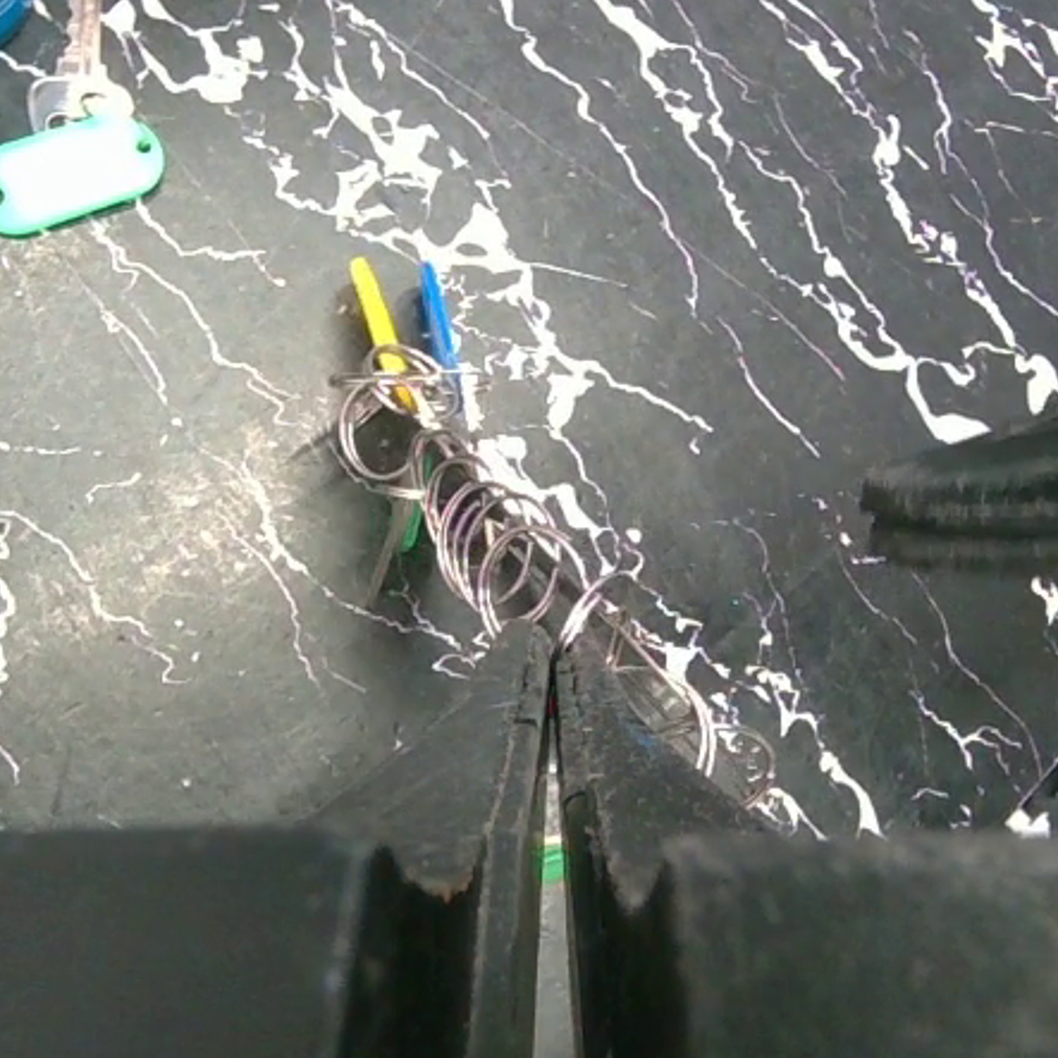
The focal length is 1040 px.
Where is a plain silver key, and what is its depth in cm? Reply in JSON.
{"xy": [75, 96], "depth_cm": 26.5}
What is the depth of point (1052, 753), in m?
0.339
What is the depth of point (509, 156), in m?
0.310
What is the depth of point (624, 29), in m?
0.335
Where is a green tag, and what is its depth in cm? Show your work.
Position in the image: (82, 168)
Endpoints: (47, 129), (76, 218)
Size in the image = √((76 − 47)² + (218 − 129)²) = 94 px
Actual size ≈ 2.4 cm
Distance from the camera = focal length × actual size ÷ size in the image = 1040 × 2.4 ÷ 94 = 26.6 cm
